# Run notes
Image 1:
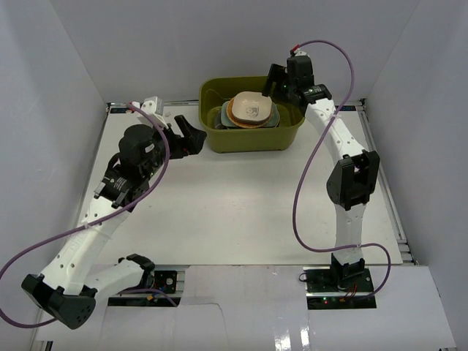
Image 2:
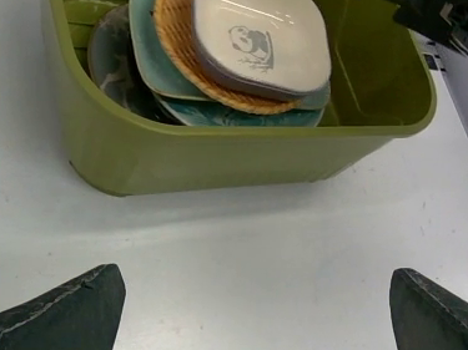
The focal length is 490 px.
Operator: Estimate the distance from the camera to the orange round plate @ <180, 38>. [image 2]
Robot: Roughly 47.5 centimetres
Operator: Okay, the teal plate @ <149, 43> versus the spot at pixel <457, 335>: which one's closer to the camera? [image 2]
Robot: The spot at pixel <457, 335>
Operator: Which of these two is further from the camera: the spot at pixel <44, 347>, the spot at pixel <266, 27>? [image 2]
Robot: The spot at pixel <266, 27>
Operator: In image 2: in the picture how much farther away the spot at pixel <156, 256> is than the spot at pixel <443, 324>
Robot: Roughly 39.6 centimetres
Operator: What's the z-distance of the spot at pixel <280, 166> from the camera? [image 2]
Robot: Roughly 50.0 centimetres
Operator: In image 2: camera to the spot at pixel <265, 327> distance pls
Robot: Roughly 50.1 centimetres
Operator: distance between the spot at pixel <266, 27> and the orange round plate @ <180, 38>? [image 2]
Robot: Roughly 8.7 centimetres
